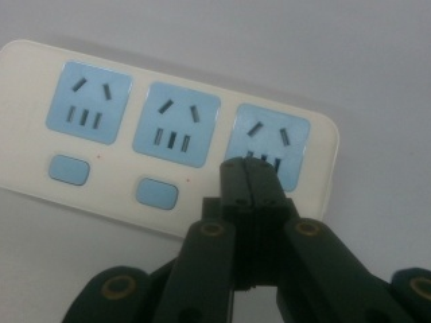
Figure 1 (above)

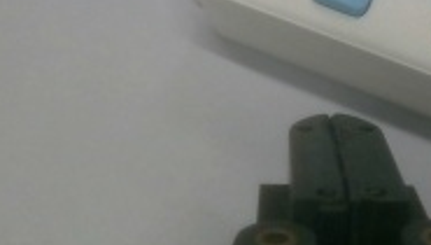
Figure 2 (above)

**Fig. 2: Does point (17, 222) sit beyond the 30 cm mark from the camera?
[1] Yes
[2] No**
[2] No

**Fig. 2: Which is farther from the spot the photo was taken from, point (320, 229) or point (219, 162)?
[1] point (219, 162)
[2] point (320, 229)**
[1] point (219, 162)

